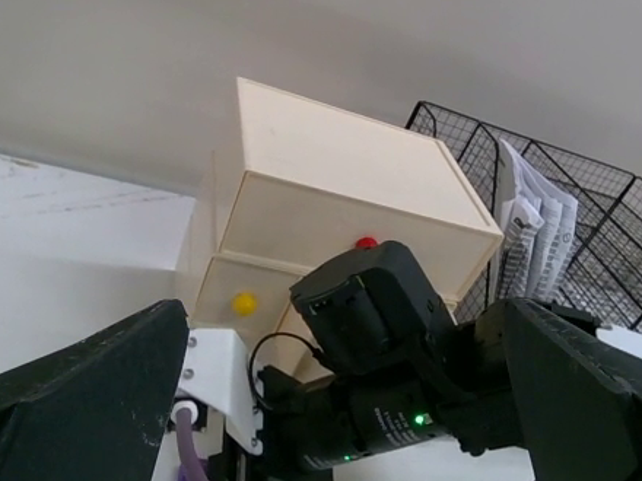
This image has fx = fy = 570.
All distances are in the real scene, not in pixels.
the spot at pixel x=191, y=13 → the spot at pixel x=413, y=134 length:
29.9 cm
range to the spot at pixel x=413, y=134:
59.0 cm
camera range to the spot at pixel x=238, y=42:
70.0 cm
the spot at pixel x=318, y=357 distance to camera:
34.0 cm
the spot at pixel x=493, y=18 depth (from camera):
72.6 cm
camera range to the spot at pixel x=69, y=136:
73.9 cm
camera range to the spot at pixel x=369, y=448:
33.3 cm
